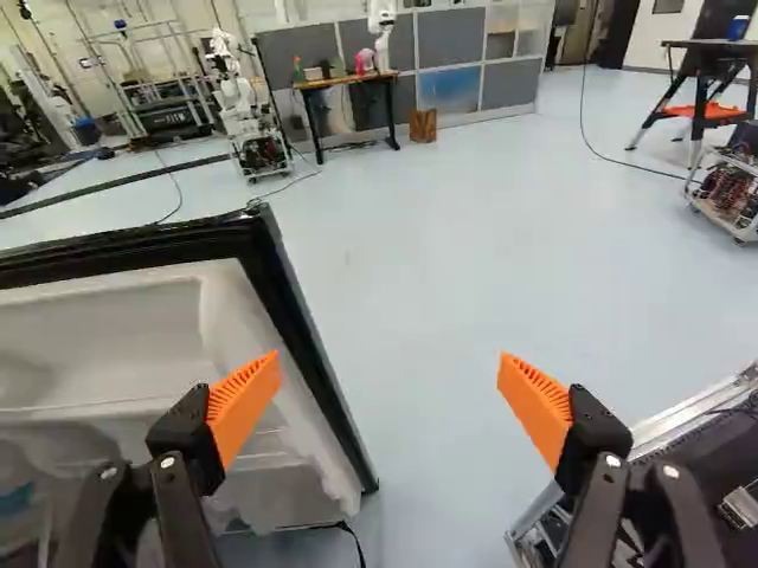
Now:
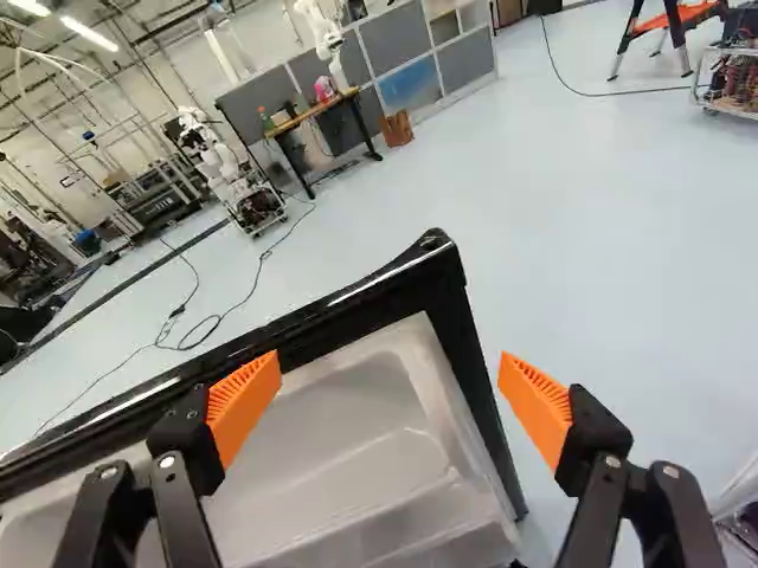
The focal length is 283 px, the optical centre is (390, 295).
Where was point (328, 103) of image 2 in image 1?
[364, 76]
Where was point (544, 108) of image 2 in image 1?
[559, 154]
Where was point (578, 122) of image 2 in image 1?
[581, 178]
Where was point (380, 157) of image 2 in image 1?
[398, 147]
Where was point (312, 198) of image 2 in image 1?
[319, 162]
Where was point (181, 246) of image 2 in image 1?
[177, 165]
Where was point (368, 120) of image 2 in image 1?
[398, 107]
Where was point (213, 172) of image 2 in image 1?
[228, 103]
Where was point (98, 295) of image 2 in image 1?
[80, 186]
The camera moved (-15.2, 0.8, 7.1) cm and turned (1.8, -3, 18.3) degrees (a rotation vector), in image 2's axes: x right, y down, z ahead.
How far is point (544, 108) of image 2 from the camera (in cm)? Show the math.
In image 1: (559, 154)
Lens distortion: small
With the camera's turn undone = (559, 154) rotated by (-1.8, 3, -18.3) degrees = (523, 113)
Parallax in x = 523 − 544 = -21 px
Pixels from centre = 523 − 390 = 133 px
Depth = (focal length × move right − pixels from centre × move ahead) / parallax = (283 × (-15.2) − 133 × 7.1) / (-21) = (-4301.6 − 944.3) / (-21) = -5245.9 / (-21) = 249.8 cm
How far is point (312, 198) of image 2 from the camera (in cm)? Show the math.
In image 1: (319, 162)
Lens distortion: small
With the camera's turn undone = (319, 162) rotated by (-1.8, 3, -18.3) degrees = (300, 200)
Parallax in x = 300 − 312 = -12 px
Pixels from centre = 300 − 390 = -90 px
Depth = (focal length × move right − pixels from centre × move ahead) / parallax = (283 × (-15.2) − (-90) × 7.1) / (-12) = (-4301.6 − (-639)) / (-12) = -3662.6 / (-12) = 305.2 cm
